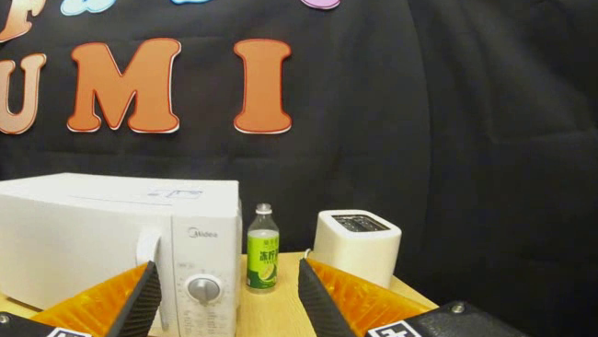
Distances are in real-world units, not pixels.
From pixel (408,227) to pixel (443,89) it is 50.3 centimeters.
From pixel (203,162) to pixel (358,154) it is 44.2 centimeters.
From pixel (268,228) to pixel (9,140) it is 88.2 centimeters.
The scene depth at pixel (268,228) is 55.3 centimeters.
